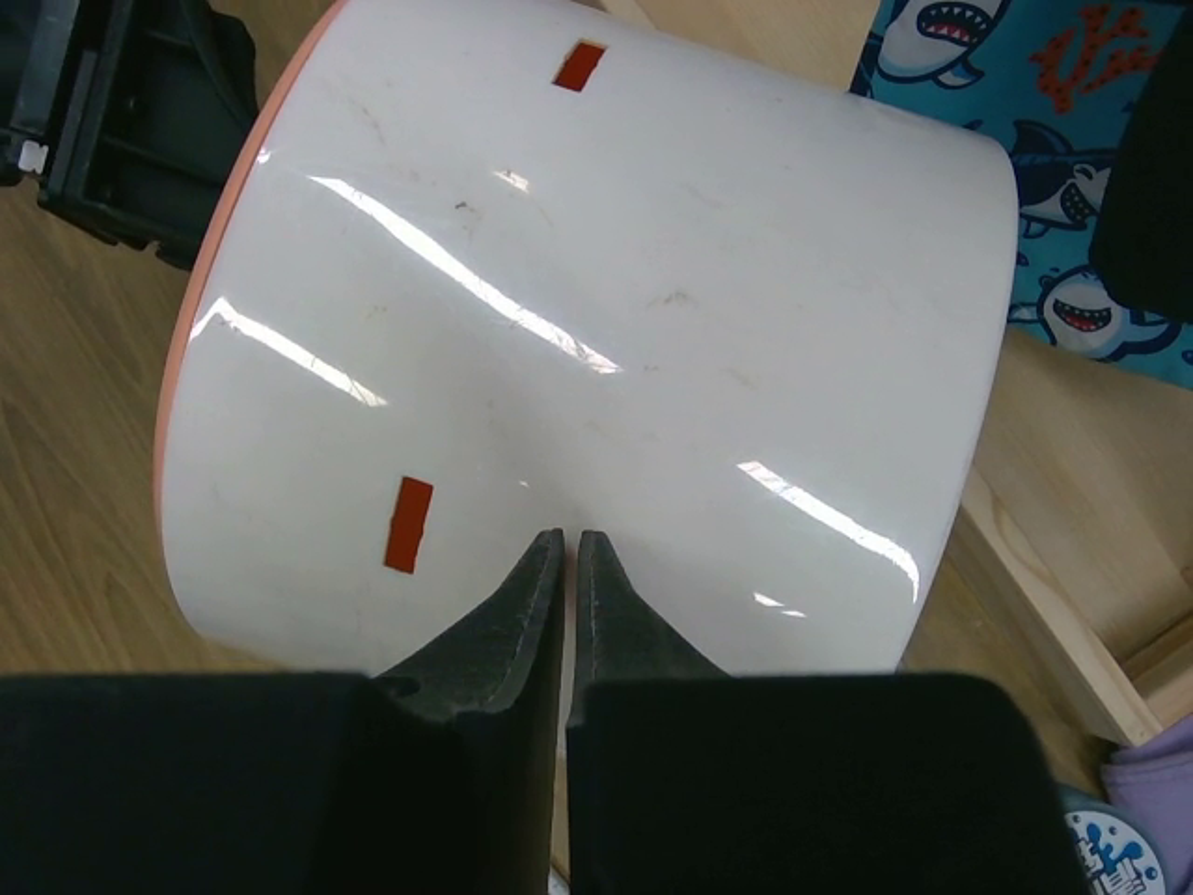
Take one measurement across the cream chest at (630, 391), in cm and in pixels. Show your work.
Real size ~ 16.5 cm
Edges: (195, 266), (962, 487)
Apparent size = sqrt((962 - 195)**2 + (487 - 266)**2) = 798 px
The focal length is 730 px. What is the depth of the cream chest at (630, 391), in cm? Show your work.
Depth = focal length * real size / apparent size = 730 * 16.5 / 798 = 15.1 cm
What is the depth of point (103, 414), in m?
0.412
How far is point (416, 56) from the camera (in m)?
0.162
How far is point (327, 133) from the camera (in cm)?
15.6
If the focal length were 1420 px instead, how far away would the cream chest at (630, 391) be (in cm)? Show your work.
Depth = focal length * real size / apparent size = 1420 * 16.5 / 798 = 29.4 cm
